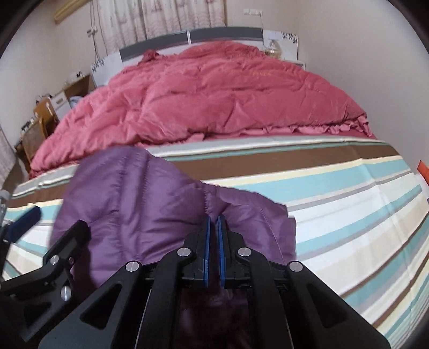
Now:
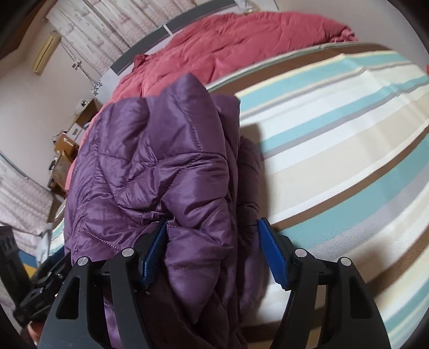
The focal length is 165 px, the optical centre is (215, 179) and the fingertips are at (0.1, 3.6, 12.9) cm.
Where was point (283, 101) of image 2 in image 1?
[308, 206]
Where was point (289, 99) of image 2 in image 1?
[313, 205]
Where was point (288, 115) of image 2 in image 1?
[311, 224]
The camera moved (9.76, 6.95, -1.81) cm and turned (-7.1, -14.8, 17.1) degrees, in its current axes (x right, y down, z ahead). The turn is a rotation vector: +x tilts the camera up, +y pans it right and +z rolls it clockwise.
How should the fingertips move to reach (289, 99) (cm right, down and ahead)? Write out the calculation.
In image 1: (313, 205)
Lens distortion: too large to triangulate
Depth by eye ≈ 18.7 cm
Right of the camera ≈ 10.0 cm
Down from the camera ≈ -10.7 cm
Offset = (right, down, depth) - fingertips = (10.0, -10.7, 18.7) - (0.1, 3.6, 12.9) = (9.9, -14.3, 5.8) cm
Between the fingers? no
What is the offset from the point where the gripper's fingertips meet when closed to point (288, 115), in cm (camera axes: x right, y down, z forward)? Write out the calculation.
In image 1: (311, 224)
Lens distortion: too large to triangulate
Depth by eye ≈ 17.6 cm
Right of the camera ≈ 8.8 cm
Down from the camera ≈ -7.7 cm
Offset = (right, down, depth) - fingertips = (8.8, -7.7, 17.6) - (0.1, 3.6, 12.9) = (8.7, -11.3, 4.7) cm
Between the fingers? no
